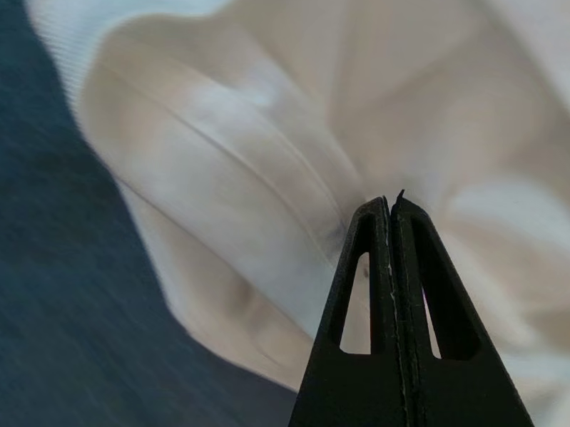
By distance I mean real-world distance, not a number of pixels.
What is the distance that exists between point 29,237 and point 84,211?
16 millimetres

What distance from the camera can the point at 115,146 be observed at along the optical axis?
139 mm

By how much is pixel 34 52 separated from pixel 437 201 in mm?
123

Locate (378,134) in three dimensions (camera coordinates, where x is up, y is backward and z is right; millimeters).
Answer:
(25, -145, 30)

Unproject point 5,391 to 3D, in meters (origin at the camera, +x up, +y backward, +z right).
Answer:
(-0.052, -0.144, -0.080)

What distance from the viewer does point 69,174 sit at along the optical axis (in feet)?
0.47

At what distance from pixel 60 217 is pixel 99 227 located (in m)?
0.01

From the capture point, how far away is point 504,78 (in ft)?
0.46

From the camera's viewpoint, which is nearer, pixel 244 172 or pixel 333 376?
pixel 333 376

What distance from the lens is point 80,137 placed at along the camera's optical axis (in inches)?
5.59

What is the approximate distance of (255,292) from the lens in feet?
0.49

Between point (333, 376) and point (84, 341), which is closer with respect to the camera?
point (333, 376)

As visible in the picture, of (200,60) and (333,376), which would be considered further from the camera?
(200,60)

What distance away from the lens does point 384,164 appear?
0.14 metres

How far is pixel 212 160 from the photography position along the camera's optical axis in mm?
141

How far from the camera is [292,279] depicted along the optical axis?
145 millimetres

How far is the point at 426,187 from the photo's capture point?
5.65 inches

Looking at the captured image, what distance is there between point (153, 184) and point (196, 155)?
0.01 m

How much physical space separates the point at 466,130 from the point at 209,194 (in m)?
0.08

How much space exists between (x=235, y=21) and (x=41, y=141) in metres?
0.06

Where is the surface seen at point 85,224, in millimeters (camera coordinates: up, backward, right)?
(-3, -144, -57)
